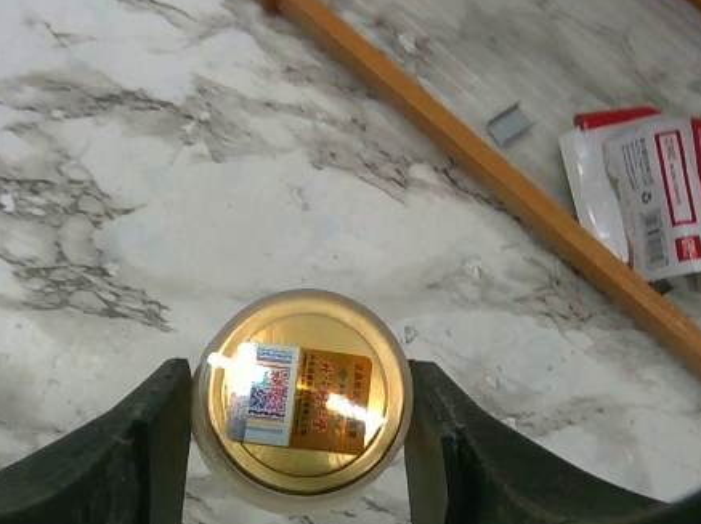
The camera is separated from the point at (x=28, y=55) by 11.6 in.
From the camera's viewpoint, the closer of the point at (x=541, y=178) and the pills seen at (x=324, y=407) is the pills seen at (x=324, y=407).
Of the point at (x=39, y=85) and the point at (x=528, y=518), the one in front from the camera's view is the point at (x=528, y=518).
